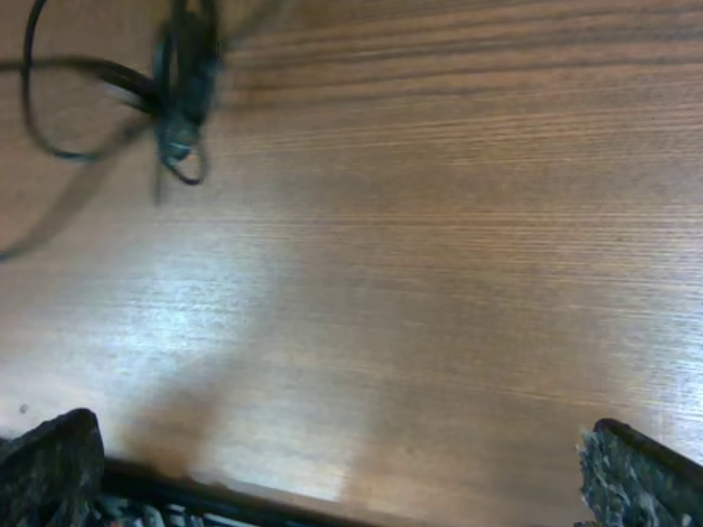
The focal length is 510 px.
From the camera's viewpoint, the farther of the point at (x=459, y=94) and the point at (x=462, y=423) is the point at (x=462, y=423).
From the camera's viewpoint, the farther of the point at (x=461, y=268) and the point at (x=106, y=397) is the point at (x=106, y=397).
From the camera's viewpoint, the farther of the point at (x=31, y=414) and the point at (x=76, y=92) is the point at (x=31, y=414).
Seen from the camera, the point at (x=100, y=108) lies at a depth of 33 centimeters.
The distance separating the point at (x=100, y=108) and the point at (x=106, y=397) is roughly 26 centimeters.
